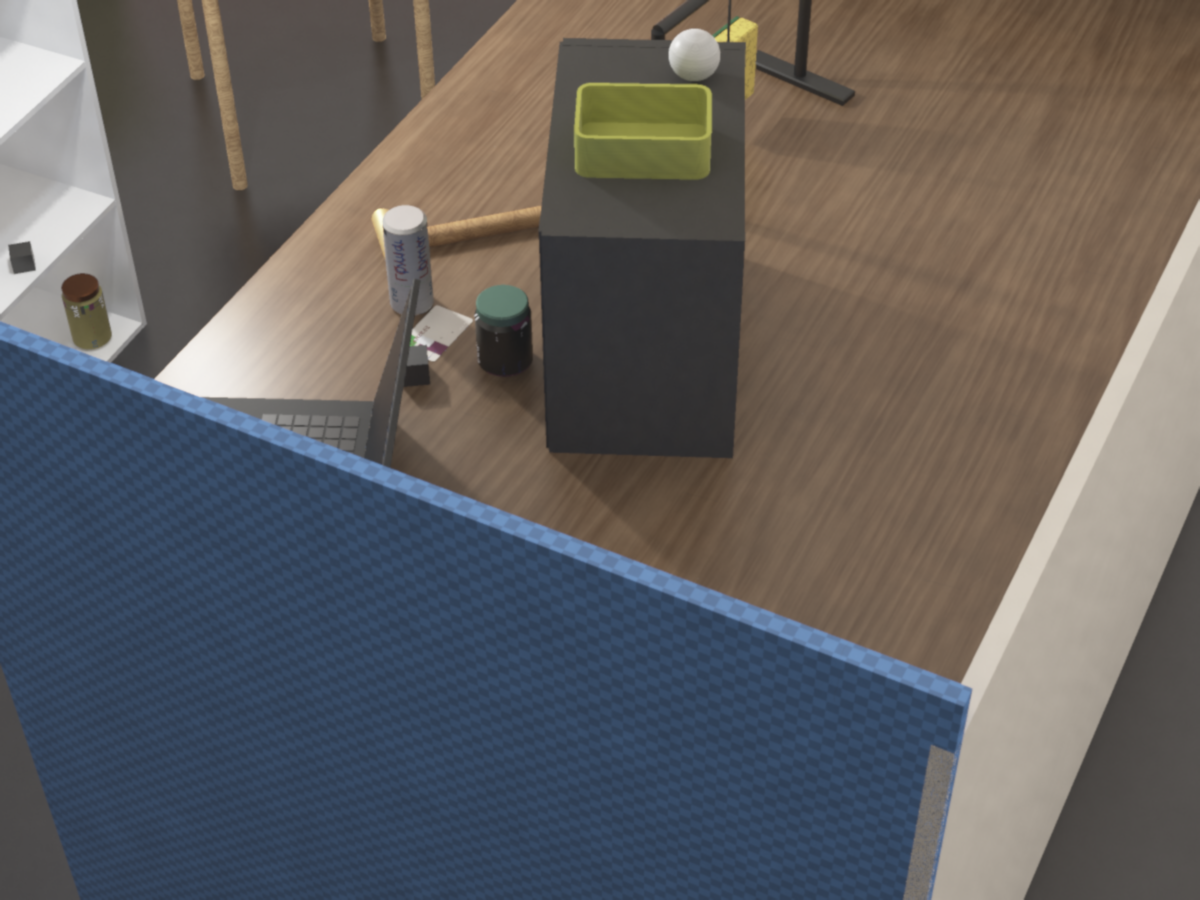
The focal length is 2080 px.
Input: Camera distance of the card at (439, 330)? Answer in metres.
Output: 2.49 m
Input: What's the camera's distance to the can at (407, 256)? Answer in metres.
Output: 2.44 m
Input: Give me the depth of the surface at (457, 4). Answer in metres.
Output: 4.36 m
